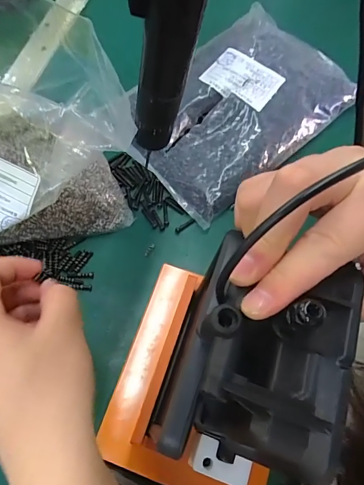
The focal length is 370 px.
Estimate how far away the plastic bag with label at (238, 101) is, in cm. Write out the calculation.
Endpoints: (165, 188), (324, 54)
Actual span ≈ 24.1 cm
Span in the image = √((324 - 165)² + (188 - 54)²) = 208 px
Distance from the camera = focal length · actual span / span in the image = 370 · 24.1 / 208 = 42.9 cm
